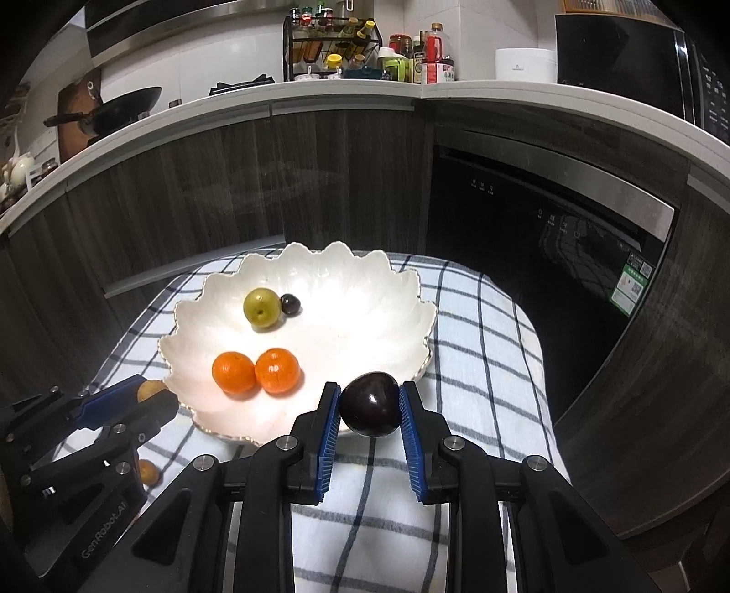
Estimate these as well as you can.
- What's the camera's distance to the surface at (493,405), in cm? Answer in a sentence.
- From where the picture was taken, the surface at (493,405) is about 24.7 cm away.
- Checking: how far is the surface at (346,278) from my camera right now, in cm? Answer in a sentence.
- The surface at (346,278) appears at a camera distance of 36.7 cm.
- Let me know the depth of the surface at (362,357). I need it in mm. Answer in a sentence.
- Along the camera's viewing axis, the surface at (362,357) is 301 mm out.
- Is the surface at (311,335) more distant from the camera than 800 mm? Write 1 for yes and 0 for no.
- 0
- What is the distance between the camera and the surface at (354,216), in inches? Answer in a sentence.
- The surface at (354,216) sits 28.7 in from the camera.
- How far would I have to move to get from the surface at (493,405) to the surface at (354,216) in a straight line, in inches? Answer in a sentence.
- Between the surface at (493,405) and the surface at (354,216), the distance is 24.4 in.
